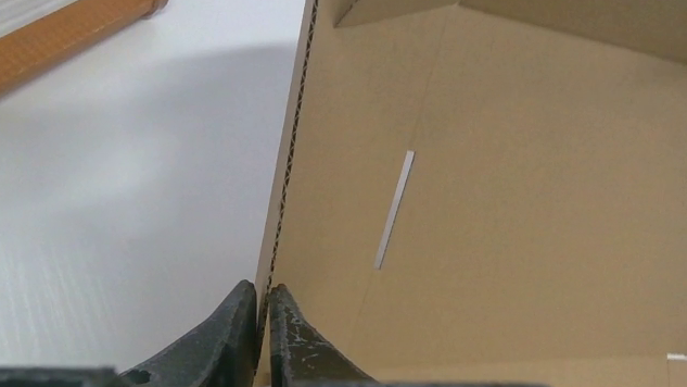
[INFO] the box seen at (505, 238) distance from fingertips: 14.1 centimeters
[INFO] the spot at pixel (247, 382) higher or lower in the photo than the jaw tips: lower
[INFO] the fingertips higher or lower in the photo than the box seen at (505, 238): lower
